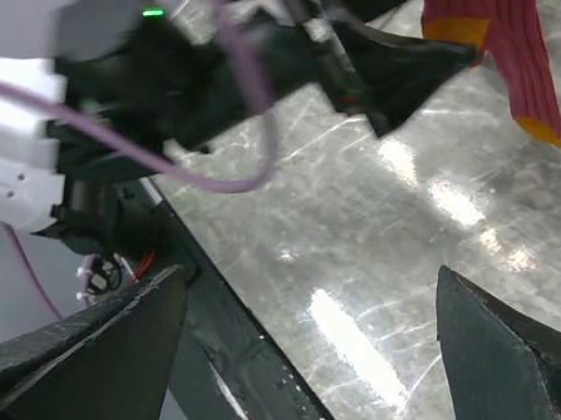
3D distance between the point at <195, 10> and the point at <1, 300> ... 48.4 centimeters
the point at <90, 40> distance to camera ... 27.3 centimeters
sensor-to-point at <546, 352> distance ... 7.8 centimeters
